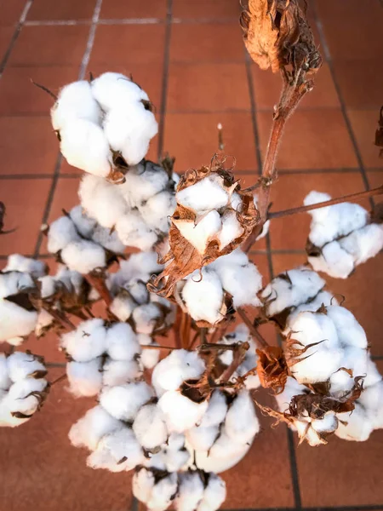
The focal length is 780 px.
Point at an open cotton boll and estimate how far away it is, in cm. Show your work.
Position in the image: (291, 289)
Endpoints: (265, 302), (320, 277)
Apparent span = sqrt((320 - 265)^2 + (302 - 277)^2) = 60 px
Actual span ≈ 5.0 cm
Distance = focal length * actual span / apparent span = 780 * 5.0 / 60 = 65.0 cm
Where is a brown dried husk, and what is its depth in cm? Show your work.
Position in the image: (184, 248)
Endpoints: (158, 294), (235, 181)
Apparent span = sqrt((235 - 158)^2 + (294 - 181)^2) = 137 px
Actual span ≈ 8.1 cm
Distance = focal length * actual span / apparent span = 780 * 8.1 / 137 = 46.1 cm
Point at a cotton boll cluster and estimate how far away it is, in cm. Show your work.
Position in the image: (104, 123)
Endpoints: (52, 123), (157, 123)
Apparent span = 157 - 52 = 105 px
Actual span ≈ 7.5 cm
Distance = focal length * actual span / apparent span = 780 * 7.5 / 105 = 55.7 cm
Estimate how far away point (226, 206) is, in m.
0.448
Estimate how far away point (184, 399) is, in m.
0.604
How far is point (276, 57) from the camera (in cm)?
48.5
